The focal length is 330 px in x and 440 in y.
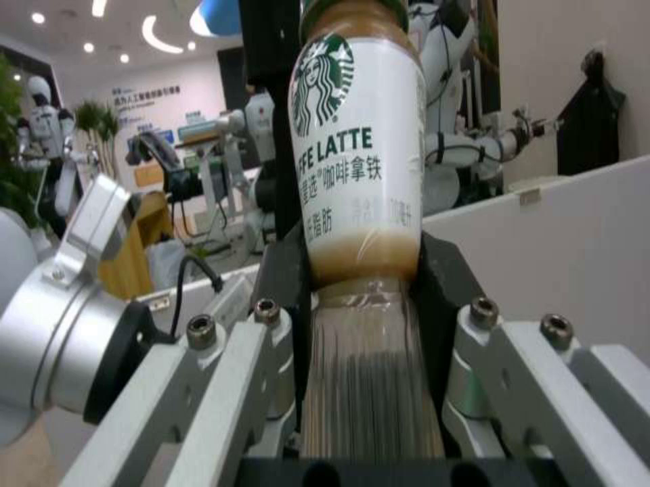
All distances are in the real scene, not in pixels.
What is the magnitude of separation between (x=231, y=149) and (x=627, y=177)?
227.8 centimetres

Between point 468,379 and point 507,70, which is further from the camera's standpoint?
point 507,70

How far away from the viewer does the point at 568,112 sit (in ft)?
4.63

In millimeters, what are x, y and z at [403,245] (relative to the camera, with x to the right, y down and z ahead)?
(26, 0, 112)

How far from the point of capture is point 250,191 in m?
2.40

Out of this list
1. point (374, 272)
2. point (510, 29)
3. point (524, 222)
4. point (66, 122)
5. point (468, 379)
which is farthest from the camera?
point (66, 122)

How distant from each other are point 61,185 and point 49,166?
191 mm

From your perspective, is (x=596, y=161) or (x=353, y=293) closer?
(x=353, y=293)

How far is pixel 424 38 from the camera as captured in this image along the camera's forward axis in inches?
42.82

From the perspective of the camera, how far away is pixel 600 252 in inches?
26.87

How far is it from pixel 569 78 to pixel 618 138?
29.7cm

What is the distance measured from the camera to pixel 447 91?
104.2 centimetres

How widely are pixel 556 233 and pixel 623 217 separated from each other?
15.6 centimetres

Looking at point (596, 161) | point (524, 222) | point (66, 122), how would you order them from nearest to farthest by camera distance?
point (524, 222) < point (596, 161) < point (66, 122)

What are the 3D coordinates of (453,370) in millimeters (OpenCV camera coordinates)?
(37, 27, 95)

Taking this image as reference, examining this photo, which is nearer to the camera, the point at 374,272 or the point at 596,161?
the point at 374,272

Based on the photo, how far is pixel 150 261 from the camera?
2.02 metres

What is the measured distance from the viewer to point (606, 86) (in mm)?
1271

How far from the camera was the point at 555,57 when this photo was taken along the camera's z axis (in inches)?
58.95

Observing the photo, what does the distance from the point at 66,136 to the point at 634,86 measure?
13.324 ft

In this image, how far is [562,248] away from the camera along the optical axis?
2.182 ft

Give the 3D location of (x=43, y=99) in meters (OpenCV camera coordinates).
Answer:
(-2.626, -1.010, 3.076)

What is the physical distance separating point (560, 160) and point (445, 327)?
1.75m
